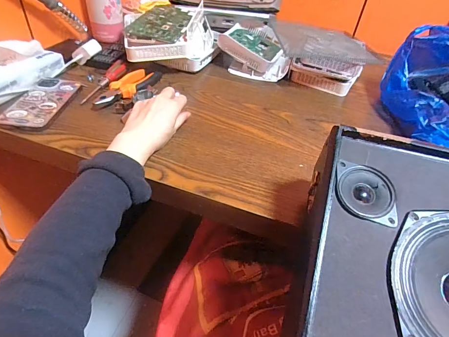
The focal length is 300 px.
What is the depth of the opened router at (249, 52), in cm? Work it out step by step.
Edge pixels: (219, 35), (287, 73)
Actual span across the view ≈ 17.3 cm
Span in the image = sqrt((287 - 219)^2 + (73 - 35)^2) = 78 px
Depth = focal length * actual span / span in the image = 300 * 17.3 / 78 = 66.5 cm
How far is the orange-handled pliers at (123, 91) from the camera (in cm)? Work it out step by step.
Edge pixels: (93, 108), (159, 71)
Actual span across the view ≈ 13.1 cm
Span in the image = sqrt((159 - 93)^2 + (108 - 71)^2) = 76 px
Depth = focal length * actual span / span in the image = 300 * 13.1 / 76 = 51.7 cm
